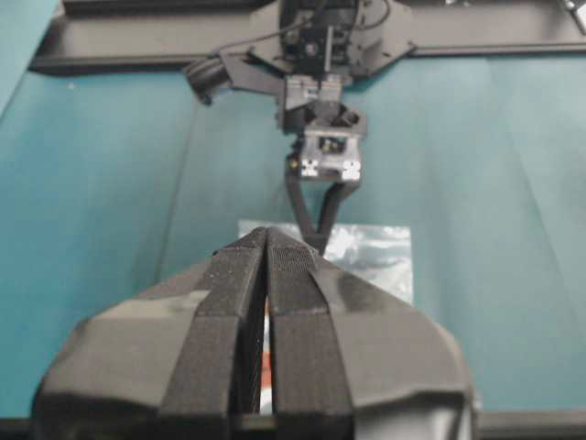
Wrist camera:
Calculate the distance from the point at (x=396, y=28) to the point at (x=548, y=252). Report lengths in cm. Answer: 35.1
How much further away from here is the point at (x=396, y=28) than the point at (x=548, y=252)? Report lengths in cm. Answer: 23.3
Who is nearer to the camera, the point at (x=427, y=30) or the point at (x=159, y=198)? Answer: point at (x=159, y=198)
